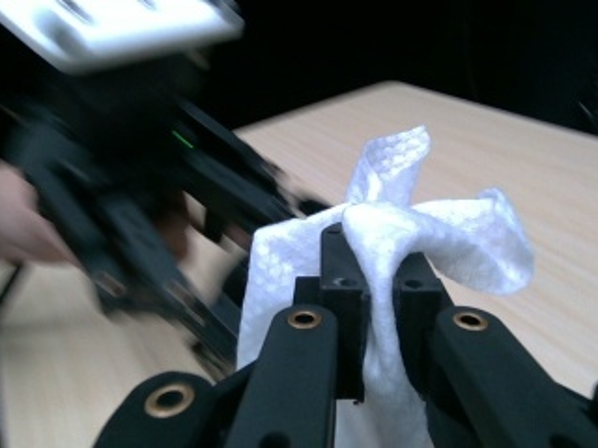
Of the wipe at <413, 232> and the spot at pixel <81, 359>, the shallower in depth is the wipe at <413, 232>.
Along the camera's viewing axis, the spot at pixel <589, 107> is 155.6 centimeters out.
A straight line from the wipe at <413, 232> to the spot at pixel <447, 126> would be 47.9 centimeters long.
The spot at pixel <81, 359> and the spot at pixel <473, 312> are 27.8 centimeters apart.
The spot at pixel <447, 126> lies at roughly 51.8 centimeters from the camera.
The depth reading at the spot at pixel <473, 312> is 6.9 centimeters.
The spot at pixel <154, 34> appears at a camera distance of 12.3 centimeters.
